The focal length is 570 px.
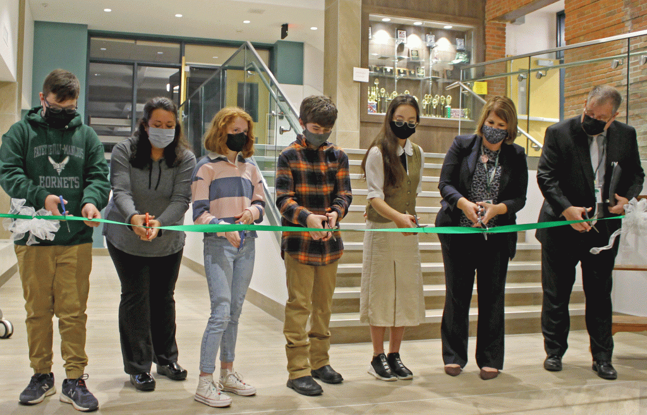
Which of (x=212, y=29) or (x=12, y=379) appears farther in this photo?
(x=212, y=29)

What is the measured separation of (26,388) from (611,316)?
3.18 m

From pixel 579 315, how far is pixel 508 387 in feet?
6.21

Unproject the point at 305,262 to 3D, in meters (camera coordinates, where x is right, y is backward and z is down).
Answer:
(-0.09, -2.77, 0.27)

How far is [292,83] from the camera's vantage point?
12445mm

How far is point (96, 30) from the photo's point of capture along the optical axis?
11633mm

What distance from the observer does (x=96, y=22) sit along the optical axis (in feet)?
36.6

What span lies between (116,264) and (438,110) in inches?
239

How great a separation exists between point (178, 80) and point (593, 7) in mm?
8182

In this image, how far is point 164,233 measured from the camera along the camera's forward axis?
2.78 metres

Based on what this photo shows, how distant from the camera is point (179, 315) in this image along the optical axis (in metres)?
4.85

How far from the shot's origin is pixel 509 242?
306 centimetres

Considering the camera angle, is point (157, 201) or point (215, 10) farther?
point (215, 10)

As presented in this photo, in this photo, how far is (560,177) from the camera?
326cm

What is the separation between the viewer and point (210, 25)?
37.4 feet

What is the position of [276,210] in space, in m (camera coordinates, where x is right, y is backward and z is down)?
(-0.40, -4.83, 0.02)

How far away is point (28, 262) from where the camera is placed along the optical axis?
2.48m

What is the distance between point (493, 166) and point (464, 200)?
0.30 m

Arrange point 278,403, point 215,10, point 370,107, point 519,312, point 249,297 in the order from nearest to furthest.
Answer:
point 278,403
point 519,312
point 249,297
point 370,107
point 215,10

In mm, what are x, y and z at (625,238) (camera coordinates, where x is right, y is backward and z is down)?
(1718, -3223, 174)

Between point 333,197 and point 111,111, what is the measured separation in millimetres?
10222

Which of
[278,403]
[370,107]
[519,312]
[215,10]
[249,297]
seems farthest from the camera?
[215,10]
